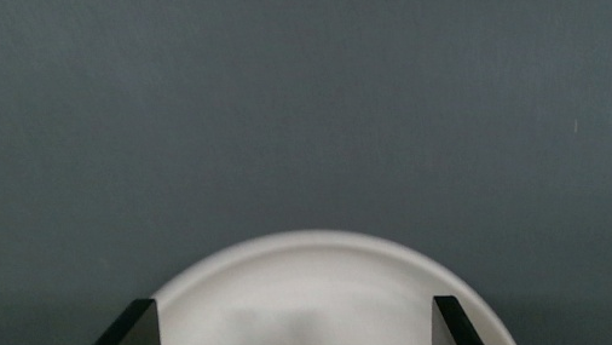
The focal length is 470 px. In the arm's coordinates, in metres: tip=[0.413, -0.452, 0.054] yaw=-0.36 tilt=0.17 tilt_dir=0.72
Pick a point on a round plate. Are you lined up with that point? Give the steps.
Round plate: pixel (305, 317)
Where the gripper would land: (295, 292)
Error right in the picture ≈ 0.004 m
Error up in the picture ≈ -0.013 m
Picture right, in the arm's axes = (cos(yaw), sin(yaw)) = (cos(-0.36), sin(-0.36)) = (0.936, -0.352)
Picture up, in the arm's axes = (-sin(yaw), cos(yaw)) = (0.352, 0.936)
Move = error right × picture right + error up × picture up = 0.004 × (0.936, -0.352) + (-0.013) × (0.352, 0.936) = (-0.001, -0.014) m
Goal = tip + move = (0.413, -0.452) + (-0.001, -0.014) = (0.412, -0.466) m
Distance to move = √((-0.001)² + (-0.014)²) = 0.014 m
Lined up (within 0.02 m)? 0.014 < 0.02, so yes
